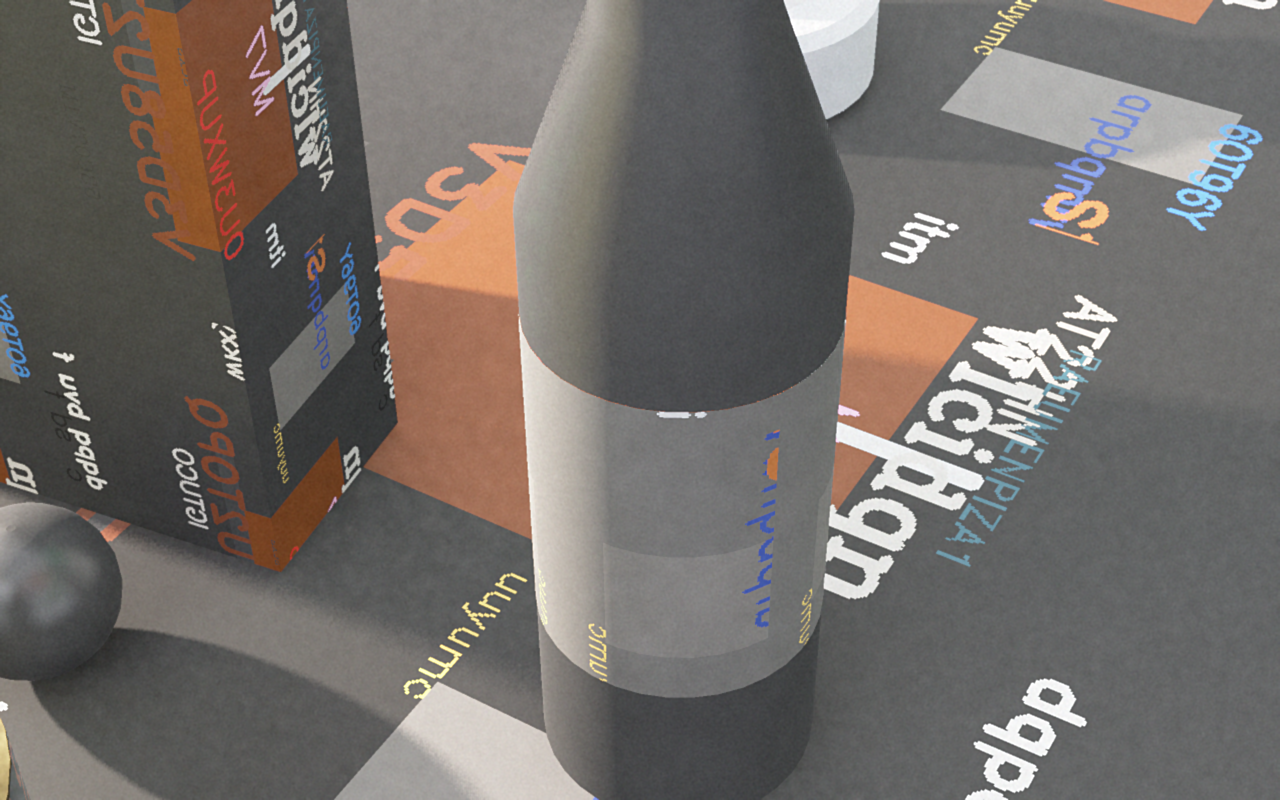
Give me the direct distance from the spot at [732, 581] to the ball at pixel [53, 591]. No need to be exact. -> approx 15 cm
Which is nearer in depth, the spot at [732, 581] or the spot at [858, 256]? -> the spot at [732, 581]
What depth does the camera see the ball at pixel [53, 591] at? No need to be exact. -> The depth is 41 cm.
